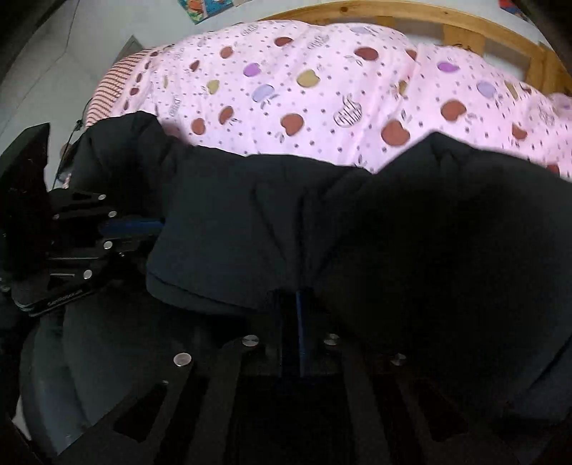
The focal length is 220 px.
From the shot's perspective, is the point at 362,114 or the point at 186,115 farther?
the point at 186,115

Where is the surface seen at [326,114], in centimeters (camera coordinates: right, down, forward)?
(2.9, -9.6, 14.6)

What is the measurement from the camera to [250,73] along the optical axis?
0.169m

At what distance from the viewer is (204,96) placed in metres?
0.189

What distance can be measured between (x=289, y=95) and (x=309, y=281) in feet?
0.476

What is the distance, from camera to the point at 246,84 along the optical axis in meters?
0.171

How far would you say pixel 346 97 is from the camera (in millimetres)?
135

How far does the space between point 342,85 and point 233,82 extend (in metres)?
0.115

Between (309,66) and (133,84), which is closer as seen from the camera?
(309,66)

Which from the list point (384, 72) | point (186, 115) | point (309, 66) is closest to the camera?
point (384, 72)

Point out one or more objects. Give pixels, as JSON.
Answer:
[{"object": "jacket", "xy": [357, 229]}, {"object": "red-striped pillow", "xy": [114, 82]}]

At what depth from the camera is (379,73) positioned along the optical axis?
4.66 inches

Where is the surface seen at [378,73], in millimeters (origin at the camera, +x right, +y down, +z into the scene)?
(68, -125, 119)

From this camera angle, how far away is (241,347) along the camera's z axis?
0.267 feet

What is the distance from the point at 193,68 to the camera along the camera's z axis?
18.7 cm

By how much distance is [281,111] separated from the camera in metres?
0.159

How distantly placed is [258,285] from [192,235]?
0.054m

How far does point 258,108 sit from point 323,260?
141 millimetres
